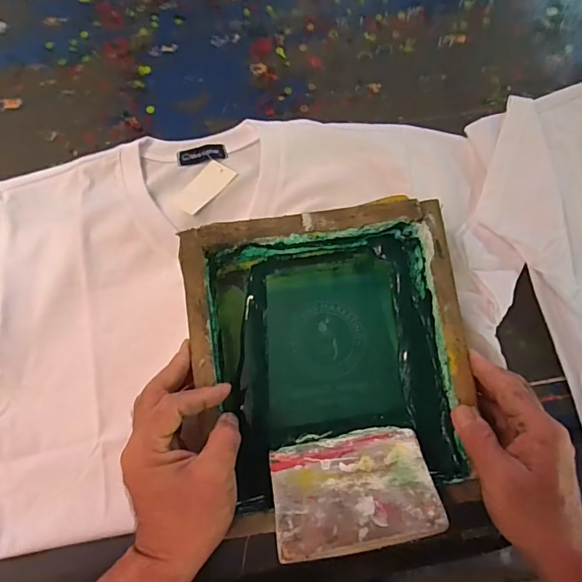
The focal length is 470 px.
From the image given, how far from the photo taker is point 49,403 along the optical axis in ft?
1.45

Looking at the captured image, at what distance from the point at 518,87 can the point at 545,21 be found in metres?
0.11

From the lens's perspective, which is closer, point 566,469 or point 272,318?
point 566,469

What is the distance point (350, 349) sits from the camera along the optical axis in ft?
1.45

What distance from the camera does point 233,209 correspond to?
50.3 centimetres

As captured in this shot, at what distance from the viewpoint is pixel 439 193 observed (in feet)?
1.67

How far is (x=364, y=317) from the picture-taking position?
1.470ft

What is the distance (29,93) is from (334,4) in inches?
15.02

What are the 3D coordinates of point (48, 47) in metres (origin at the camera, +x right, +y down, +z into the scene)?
(-0.293, -0.294, 0.582)

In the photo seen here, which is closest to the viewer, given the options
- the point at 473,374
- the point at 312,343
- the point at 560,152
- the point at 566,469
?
the point at 566,469

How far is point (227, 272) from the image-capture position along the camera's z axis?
0.46 m

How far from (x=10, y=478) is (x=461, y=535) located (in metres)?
0.43

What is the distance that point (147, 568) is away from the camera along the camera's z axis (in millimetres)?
324

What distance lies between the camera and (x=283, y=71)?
566mm

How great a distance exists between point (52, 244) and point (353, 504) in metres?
0.38

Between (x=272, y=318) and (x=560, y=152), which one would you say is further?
(x=560, y=152)

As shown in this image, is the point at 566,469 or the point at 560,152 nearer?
the point at 566,469

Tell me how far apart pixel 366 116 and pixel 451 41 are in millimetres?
147

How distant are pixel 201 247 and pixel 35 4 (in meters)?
0.44

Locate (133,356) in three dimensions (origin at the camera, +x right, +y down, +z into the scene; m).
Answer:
(-0.154, 0.065, 0.461)

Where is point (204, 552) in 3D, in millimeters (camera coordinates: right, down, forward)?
(-64, 193, 341)

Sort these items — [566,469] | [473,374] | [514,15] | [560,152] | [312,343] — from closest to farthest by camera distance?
[566,469]
[473,374]
[312,343]
[560,152]
[514,15]

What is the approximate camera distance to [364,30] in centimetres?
58.7
